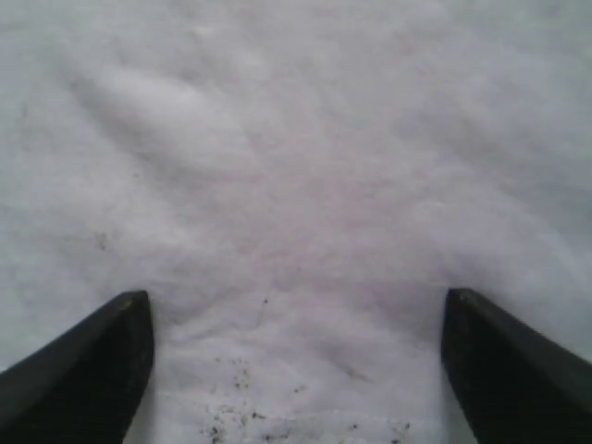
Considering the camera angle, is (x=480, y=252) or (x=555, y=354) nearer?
(x=555, y=354)

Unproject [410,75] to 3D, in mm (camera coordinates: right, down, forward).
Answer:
(28, -30, 110)

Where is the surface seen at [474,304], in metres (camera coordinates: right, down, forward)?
(0.041, 0.024, 0.105)

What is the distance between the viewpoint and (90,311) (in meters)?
0.12

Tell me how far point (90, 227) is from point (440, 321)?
94 mm

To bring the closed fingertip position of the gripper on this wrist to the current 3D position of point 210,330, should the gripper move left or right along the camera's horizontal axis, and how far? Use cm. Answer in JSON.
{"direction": "left", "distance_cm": 2.4}

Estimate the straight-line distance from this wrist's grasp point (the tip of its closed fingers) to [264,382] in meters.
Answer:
0.02

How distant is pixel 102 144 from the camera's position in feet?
0.37

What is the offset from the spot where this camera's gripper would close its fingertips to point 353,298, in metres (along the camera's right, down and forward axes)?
(0.014, -0.006, 0.000)

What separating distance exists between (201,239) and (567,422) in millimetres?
84

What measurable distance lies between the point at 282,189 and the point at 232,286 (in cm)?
2.9

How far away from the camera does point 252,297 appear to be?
0.12 metres

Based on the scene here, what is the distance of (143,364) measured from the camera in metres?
0.11

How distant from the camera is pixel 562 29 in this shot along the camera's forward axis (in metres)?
0.11

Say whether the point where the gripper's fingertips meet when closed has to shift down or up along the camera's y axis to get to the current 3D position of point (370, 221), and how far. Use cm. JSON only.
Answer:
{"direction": "up", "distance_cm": 2.7}

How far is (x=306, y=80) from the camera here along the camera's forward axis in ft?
0.36

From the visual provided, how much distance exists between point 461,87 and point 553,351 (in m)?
0.06

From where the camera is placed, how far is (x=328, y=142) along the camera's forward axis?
113 mm

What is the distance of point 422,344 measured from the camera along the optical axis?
0.399 feet

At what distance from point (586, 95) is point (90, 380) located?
0.13m

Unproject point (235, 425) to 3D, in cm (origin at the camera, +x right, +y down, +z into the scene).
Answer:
(-1.5, 5.9, 12.0)

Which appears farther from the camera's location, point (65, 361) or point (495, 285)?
point (495, 285)

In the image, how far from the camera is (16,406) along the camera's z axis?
67 millimetres
